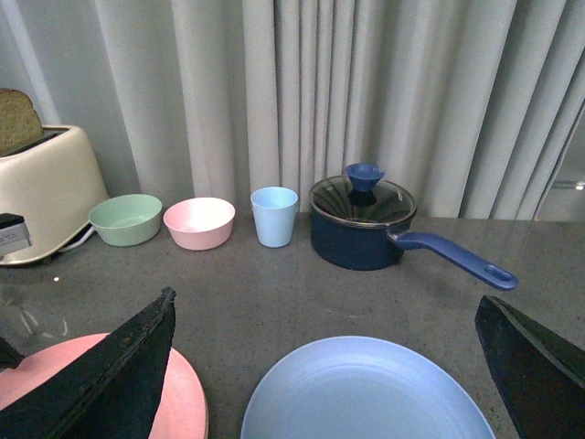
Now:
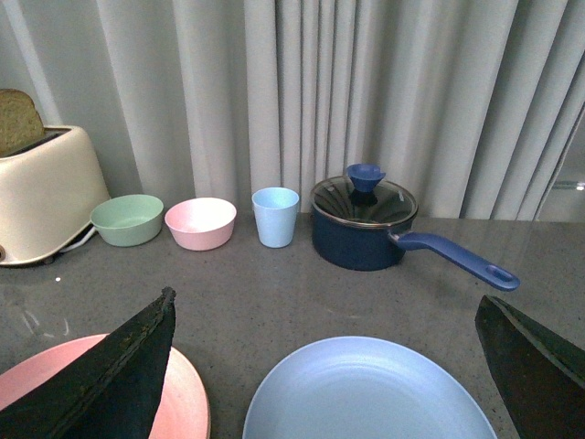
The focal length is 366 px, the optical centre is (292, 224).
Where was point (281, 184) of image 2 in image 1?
[280, 183]
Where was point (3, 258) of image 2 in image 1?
[1, 258]
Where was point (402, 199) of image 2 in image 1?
[401, 199]
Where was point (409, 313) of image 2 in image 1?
[408, 312]
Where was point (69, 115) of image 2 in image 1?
[67, 115]
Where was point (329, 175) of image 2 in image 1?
[328, 174]
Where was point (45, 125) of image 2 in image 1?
[43, 125]
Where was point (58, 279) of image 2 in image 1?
[56, 279]
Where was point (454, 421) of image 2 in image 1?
[453, 420]
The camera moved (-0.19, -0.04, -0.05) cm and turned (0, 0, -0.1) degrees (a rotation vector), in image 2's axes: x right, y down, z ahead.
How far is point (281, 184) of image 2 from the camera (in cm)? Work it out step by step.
Match in image 1: (280, 183)
Lens distortion: small
Corrected for the turn = (280, 183) rotated by (0, 0, 0.1) degrees = (280, 183)
Shift in x = 280 - 281 = -1 px, too small to triangulate
Estimated depth: about 66.6 cm
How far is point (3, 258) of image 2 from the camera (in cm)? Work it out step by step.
Match in image 1: (1, 258)
Lens distortion: small
Corrected for the turn = (1, 258) rotated by (0, 0, 0.1) degrees = (1, 257)
Shift in x = 1 - 3 = -2 px, too small to triangulate
Estimated depth: about 52.3 cm
